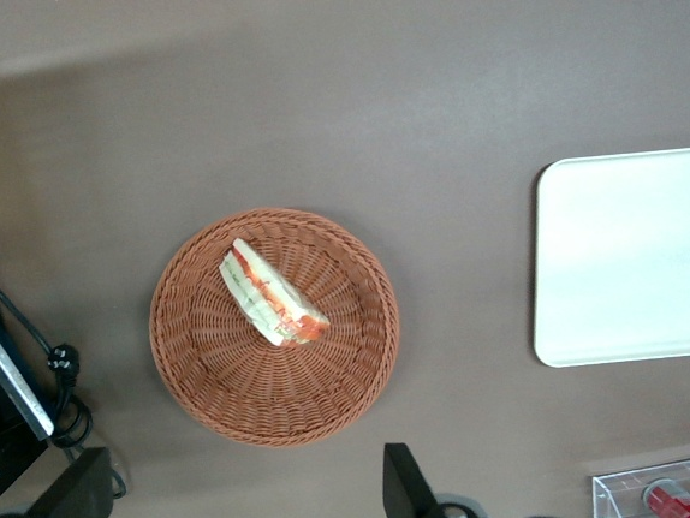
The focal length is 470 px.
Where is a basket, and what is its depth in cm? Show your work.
Position in the image: (196, 383)
Endpoints: (150, 327), (398, 327)
Size in pixels = 398 - 150 = 248 px
Physical size ≈ 29.2 cm
Distance = focal length · physical size / size in pixels = 470 · 29.2 / 248 = 55.3 cm
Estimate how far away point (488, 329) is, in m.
0.61
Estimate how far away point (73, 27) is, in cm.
52.4
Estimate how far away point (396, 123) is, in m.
0.55
